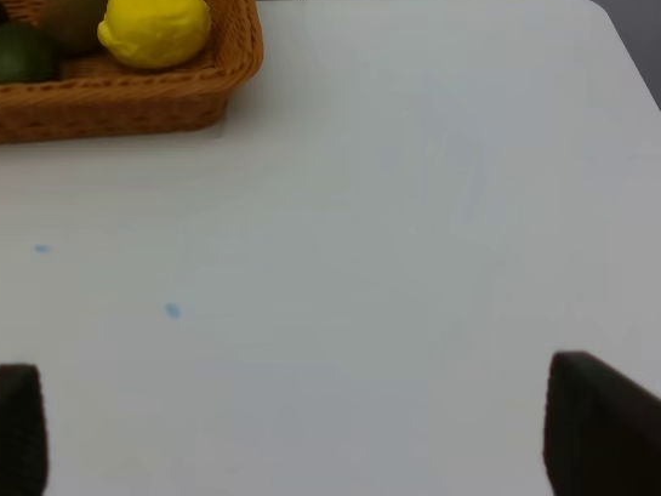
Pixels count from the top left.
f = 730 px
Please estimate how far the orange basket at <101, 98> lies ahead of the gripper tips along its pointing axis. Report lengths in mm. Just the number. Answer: 374
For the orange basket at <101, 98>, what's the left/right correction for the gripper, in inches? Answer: 4.5 to the left
